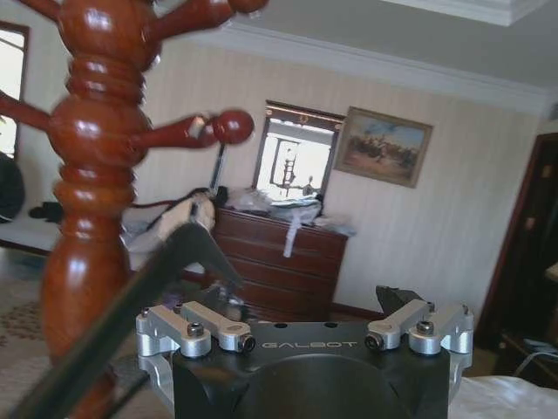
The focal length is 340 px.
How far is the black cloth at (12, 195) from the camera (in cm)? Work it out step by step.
True span ~ 51.2 cm
Endpoints: (12, 159), (12, 219)
Apparent span = 219 - 159 = 60 px
Distance = focal length * true span / apparent span = 340 * 51.2 / 60 = 290.1 cm
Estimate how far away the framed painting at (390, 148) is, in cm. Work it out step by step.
True span ~ 81.5 cm
Endpoints: (341, 137), (424, 157)
Apparent span = sqrt((424 - 341)**2 + (157 - 137)**2) = 85 px
Distance = focal length * true span / apparent span = 340 * 81.5 / 85 = 326.0 cm
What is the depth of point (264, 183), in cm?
334.3
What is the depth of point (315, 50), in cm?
321.3
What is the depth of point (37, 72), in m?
3.369
